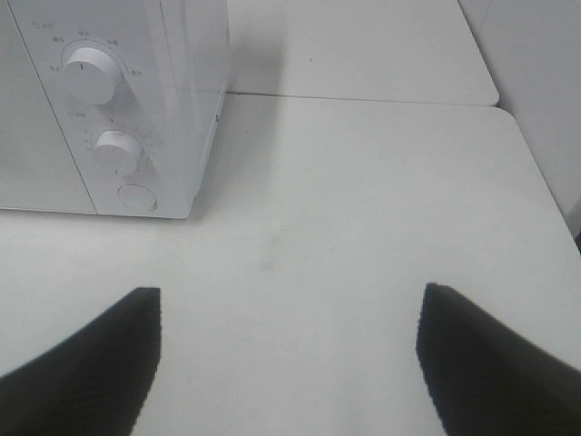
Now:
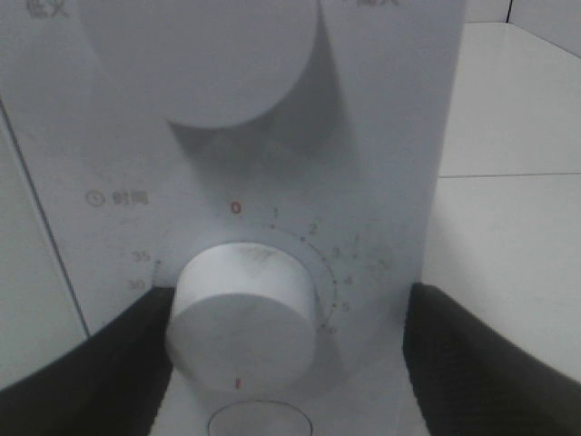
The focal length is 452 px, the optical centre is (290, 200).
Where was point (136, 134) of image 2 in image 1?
[79, 99]
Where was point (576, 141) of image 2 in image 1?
[396, 72]
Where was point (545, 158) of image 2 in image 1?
[366, 84]
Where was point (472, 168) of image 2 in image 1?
[317, 88]
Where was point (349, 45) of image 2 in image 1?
[131, 83]
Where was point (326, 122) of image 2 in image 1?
[131, 100]
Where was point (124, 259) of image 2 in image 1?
[80, 133]
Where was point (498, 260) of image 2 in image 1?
[295, 145]
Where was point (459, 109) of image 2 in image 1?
[338, 38]
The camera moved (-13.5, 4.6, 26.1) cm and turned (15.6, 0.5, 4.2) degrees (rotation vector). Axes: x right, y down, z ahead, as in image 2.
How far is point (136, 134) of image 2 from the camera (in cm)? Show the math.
Match in image 1: (79, 99)
Lens distortion: small
Without the rotation = (79, 99) rotated by (-15.6, -0.5, -4.2) degrees = (76, 239)
Disparity in y = 239 - 134 = 105 px
Pixels from centre = 239 - 200 = 39 px
Depth = (focal length * move down - pixels from centre * move ahead) / disparity = (452 * 4.6 - 39 * 26.1) / 105 = (2079.2 - 1017.9) / 105 = 1061.3 / 105 = 10.1 cm
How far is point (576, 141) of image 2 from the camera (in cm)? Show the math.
Match in image 1: (396, 72)
Lens distortion: small
Without the rotation = (396, 72) rotated by (-15.6, -0.5, -4.2) degrees = (383, 191)
Disparity in x = 383 - 576 = -193 px
Pixels from centre = 383 - 290 = 93 px
Depth = (focal length * move right - pixels from centre * move ahead) / disparity = (452 * (-13.5) - 93 * 26.1) / (-193) = (-6102 - 2427.3) / (-193) = -8529.3 / (-193) = 44.2 cm
